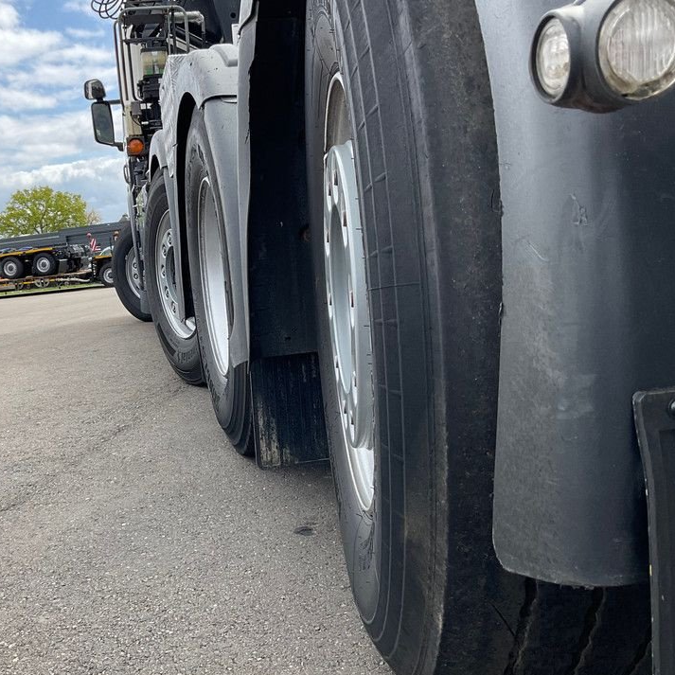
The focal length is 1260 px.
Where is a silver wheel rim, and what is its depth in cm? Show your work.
Position in the image: (349, 299)
Edges: (334, 79), (365, 509)
Size in the image = √((365 − 334)² + (509 − 79)²) = 431 px
Physical size ≈ 58.0 cm
Distance from the camera = focal length × physical size / size in the image = 1260 × 58.0 / 431 = 169.6 cm
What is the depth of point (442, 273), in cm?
137.0
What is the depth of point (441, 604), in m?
1.400
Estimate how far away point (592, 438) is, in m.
1.292
